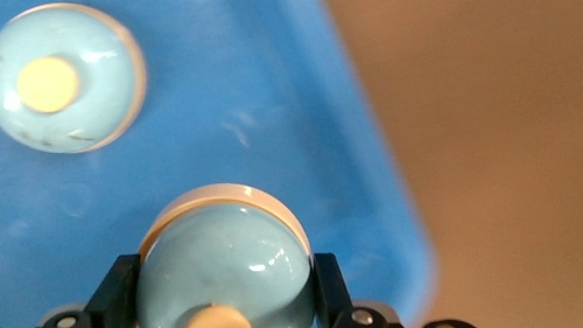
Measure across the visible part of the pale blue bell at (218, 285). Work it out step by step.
Physical size ≈ 5.3 cm
Opposite edges: (138, 285), (311, 285)
Size in the image = 311 - 138 = 173 px
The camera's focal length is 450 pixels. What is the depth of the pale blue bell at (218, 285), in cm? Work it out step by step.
Depth = focal length × physical size / size in the image = 450 × 5.3 / 173 = 13.8 cm
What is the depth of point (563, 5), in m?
0.248
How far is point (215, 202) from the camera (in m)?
0.147
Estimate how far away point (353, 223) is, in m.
0.240
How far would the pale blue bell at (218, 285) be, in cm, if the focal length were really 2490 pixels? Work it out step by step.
Depth = focal length × physical size / size in the image = 2490 × 5.3 / 173 = 76.3 cm
